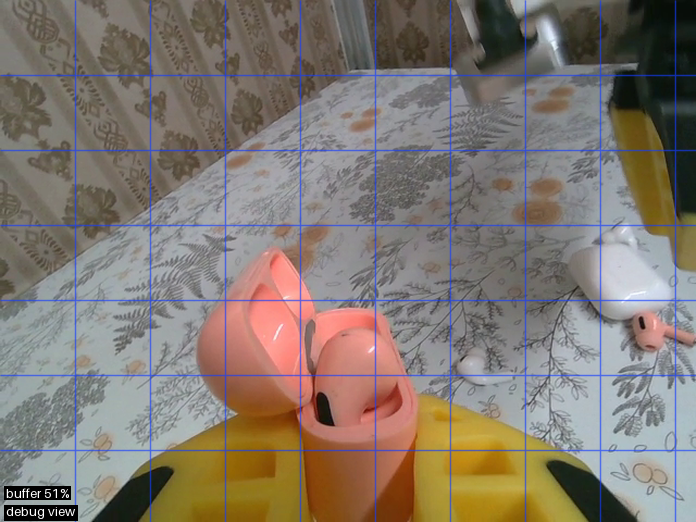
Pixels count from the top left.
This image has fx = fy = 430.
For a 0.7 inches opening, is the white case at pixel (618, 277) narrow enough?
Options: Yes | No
No
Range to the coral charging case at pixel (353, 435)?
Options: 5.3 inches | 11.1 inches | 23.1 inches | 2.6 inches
2.6 inches
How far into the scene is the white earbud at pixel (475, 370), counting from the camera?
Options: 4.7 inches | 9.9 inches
9.9 inches
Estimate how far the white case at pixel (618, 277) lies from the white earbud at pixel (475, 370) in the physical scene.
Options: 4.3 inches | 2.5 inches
4.3 inches
